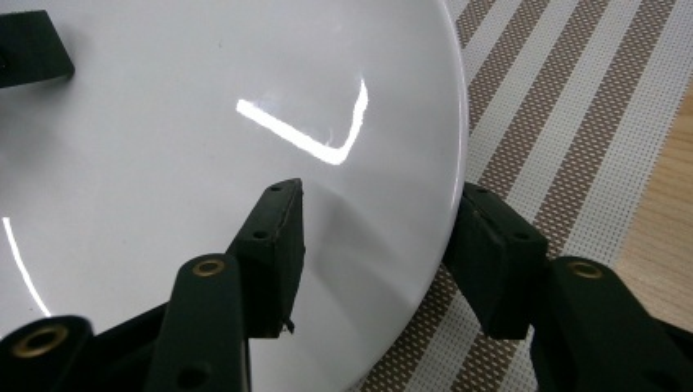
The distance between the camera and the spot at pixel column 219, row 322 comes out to 0.05 meters.
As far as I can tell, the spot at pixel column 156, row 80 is 0.14 meters from the camera.
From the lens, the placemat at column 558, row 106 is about 0.14 meters away.
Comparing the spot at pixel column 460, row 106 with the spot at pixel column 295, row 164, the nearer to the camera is the spot at pixel column 460, row 106.
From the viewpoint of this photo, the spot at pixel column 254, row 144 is 0.13 meters away.
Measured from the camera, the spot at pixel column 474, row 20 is 0.17 meters away.
